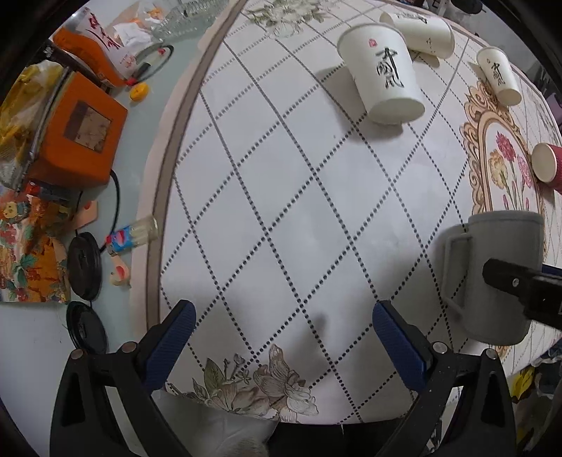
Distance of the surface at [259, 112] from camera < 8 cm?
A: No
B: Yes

A

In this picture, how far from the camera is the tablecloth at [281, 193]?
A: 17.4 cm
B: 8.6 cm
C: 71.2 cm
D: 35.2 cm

A

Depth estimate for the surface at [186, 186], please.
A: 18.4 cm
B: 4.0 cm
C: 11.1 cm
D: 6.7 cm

A

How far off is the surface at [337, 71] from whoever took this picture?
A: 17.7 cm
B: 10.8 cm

A

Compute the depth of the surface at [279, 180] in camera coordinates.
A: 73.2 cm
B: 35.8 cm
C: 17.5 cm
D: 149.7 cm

C

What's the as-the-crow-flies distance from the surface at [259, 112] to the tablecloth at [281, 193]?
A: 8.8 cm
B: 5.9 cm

A

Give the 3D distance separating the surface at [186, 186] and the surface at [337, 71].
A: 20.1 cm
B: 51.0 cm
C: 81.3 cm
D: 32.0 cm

A

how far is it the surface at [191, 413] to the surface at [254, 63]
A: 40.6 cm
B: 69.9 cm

A

